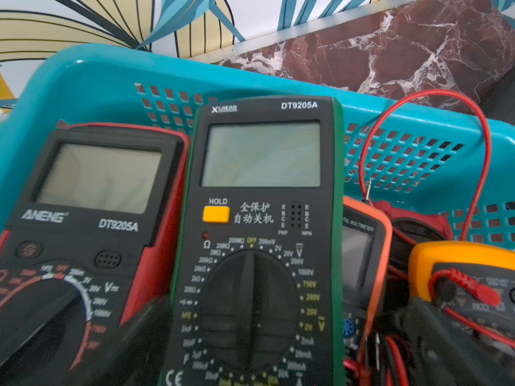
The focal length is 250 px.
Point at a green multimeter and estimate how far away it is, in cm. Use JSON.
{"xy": [256, 290], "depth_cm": 10.3}
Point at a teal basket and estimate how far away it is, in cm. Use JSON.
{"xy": [98, 83], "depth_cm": 17.2}
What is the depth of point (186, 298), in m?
0.11
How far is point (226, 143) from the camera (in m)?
0.13
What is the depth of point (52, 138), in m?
0.14
